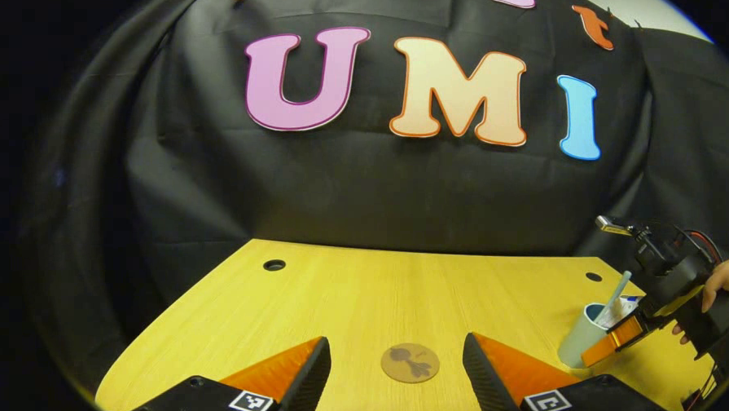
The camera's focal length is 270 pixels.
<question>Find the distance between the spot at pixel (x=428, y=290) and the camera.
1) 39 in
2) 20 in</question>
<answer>2) 20 in</answer>
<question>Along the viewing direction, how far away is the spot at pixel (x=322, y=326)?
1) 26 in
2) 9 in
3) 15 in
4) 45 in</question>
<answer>3) 15 in</answer>
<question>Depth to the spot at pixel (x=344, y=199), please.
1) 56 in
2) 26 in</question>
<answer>2) 26 in</answer>
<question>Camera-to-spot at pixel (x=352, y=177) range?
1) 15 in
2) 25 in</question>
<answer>2) 25 in</answer>
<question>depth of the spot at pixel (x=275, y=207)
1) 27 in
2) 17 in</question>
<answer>1) 27 in</answer>
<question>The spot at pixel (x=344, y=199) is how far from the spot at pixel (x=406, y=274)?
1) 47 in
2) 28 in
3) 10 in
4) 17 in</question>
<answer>3) 10 in</answer>
